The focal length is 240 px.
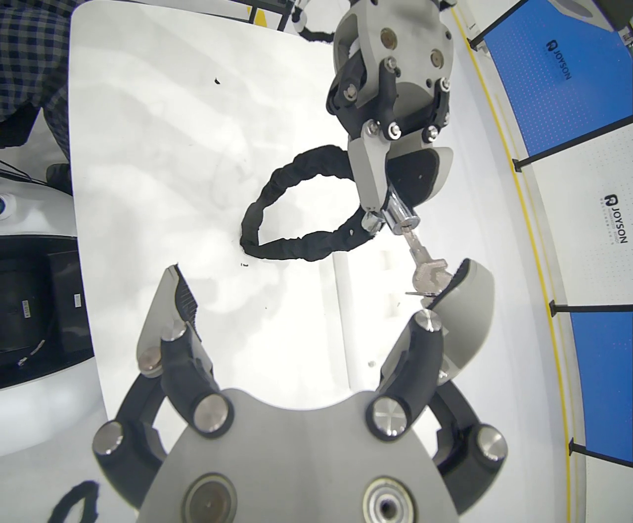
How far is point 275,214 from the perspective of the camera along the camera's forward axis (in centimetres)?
41.7

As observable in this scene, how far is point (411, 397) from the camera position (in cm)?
6.3

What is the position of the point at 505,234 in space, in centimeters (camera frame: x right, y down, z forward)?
(182.9, -17.8, 205.8)

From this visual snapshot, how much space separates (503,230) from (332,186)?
2.374 meters

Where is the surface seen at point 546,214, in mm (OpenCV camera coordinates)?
(2702, -436, 2434)

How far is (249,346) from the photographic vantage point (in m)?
0.365

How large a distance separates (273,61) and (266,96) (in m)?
0.093

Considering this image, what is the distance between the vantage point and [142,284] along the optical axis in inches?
12.48

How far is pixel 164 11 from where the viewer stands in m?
0.383

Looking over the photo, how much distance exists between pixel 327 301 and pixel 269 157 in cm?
28.3

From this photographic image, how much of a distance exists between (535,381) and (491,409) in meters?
0.817

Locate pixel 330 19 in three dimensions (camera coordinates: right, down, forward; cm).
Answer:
(15.9, -155.3, 146.1)

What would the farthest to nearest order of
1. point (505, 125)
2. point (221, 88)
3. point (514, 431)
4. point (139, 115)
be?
1. point (505, 125)
2. point (514, 431)
3. point (221, 88)
4. point (139, 115)

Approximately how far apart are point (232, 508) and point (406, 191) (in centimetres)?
16.9

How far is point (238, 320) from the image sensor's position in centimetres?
36.4

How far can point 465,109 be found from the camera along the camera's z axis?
7.028 ft

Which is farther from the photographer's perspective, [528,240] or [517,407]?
[528,240]

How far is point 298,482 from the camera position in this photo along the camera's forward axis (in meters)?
0.046

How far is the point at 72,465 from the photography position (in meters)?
0.669

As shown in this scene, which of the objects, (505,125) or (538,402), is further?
(505,125)

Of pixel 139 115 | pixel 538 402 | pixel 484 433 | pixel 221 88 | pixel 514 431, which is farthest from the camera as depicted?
pixel 538 402

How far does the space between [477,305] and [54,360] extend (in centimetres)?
72.6
